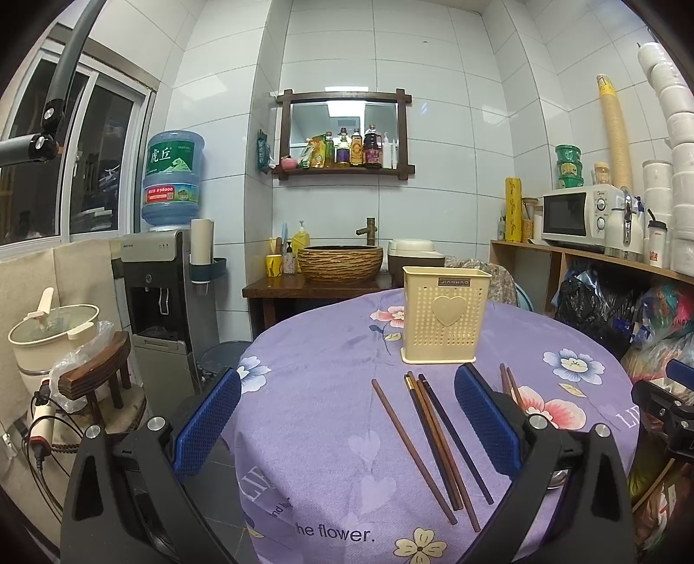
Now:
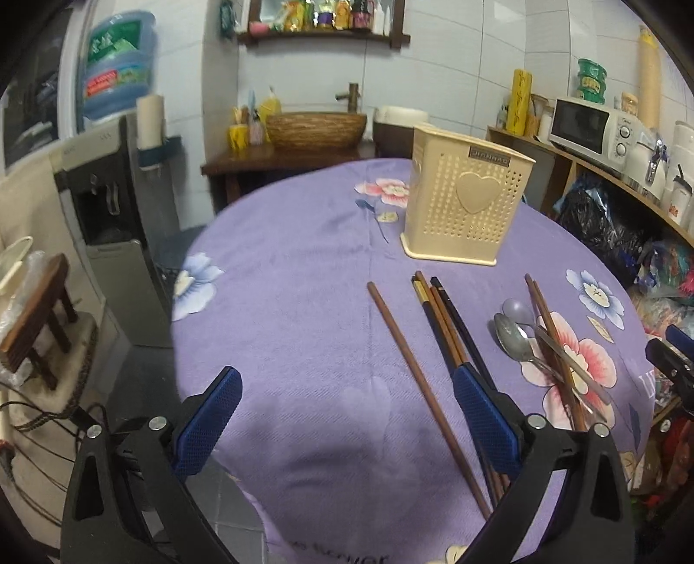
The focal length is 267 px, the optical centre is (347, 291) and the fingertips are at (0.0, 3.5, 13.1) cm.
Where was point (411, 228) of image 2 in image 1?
[406, 343]
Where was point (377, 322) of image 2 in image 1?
[376, 403]
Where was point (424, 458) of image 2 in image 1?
[402, 480]
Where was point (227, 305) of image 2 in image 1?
[274, 390]
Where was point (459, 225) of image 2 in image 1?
[440, 336]
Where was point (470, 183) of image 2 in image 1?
[443, 304]
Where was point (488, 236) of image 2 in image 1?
[464, 340]
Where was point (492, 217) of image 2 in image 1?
[464, 326]
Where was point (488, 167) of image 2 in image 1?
[454, 290]
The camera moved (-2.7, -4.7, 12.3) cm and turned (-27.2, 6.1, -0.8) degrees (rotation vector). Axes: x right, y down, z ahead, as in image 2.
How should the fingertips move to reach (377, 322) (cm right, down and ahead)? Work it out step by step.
Same point in image 1: (376, 403)
Lens distortion: too large to triangulate
Depth ≈ 23.5 cm
Right of the camera = (x - centre x) * depth / focal length = (377 - 347) * 23.5 / 267 = 2.6 cm
Down from the camera = (y - centre y) * depth / focal length = (322 - 291) * 23.5 / 267 = 2.7 cm
From the fingertips = (right, down, depth) - fingertips = (2.6, 2.7, 23.5) - (0.0, 3.5, 13.1) = (2.6, -0.8, 10.4) cm
Would closing now pinch that exact spot? no
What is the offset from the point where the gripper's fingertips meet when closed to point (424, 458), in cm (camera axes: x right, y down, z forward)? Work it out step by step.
Same point in image 1: (402, 480)
Lens distortion: too large to triangulate
Depth ≈ 14.2 cm
Right of the camera ≈ 4.9 cm
Down from the camera ≈ 10.8 cm
From the fingertips = (right, down, depth) - fingertips = (4.9, 10.8, 14.2) - (0.0, 3.5, 13.1) = (4.9, 7.3, 1.1) cm
Would closing now pinch that exact spot? no
